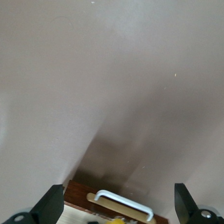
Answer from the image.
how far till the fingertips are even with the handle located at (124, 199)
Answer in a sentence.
In the pointing direction, the distance still to close between the jaws and the handle located at (124, 199) is 32.2 cm.
